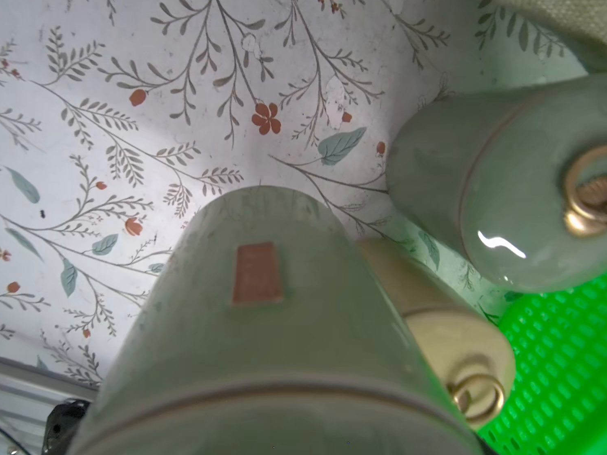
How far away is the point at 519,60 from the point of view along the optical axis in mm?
174

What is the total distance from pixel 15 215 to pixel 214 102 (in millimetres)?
160

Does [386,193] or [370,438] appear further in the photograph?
[386,193]

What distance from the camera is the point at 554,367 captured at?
171 mm

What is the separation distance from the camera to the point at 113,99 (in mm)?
157

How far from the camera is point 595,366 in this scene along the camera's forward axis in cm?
15.3

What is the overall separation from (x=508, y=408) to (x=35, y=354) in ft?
1.167

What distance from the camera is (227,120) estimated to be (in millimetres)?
167

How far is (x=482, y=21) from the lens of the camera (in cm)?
16.5

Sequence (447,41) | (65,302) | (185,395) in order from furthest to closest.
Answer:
(65,302)
(447,41)
(185,395)

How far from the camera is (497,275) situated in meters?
0.113

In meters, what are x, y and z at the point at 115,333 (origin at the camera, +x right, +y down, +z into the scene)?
(-0.153, 0.080, 0.209)

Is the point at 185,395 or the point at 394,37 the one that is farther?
the point at 394,37

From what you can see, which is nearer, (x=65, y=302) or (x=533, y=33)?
(x=533, y=33)

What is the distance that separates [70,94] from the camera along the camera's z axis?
15.4 cm

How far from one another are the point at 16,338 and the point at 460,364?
1.032 ft

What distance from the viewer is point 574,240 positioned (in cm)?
10.6

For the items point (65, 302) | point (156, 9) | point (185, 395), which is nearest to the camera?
point (185, 395)

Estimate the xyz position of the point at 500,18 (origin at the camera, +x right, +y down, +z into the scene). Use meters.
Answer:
(0.110, -0.111, 0.166)

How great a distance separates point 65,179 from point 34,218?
39mm

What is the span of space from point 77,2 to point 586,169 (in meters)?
0.244

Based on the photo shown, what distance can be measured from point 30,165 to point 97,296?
0.096 meters

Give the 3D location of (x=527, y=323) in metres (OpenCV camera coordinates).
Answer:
(0.151, 0.061, 0.201)
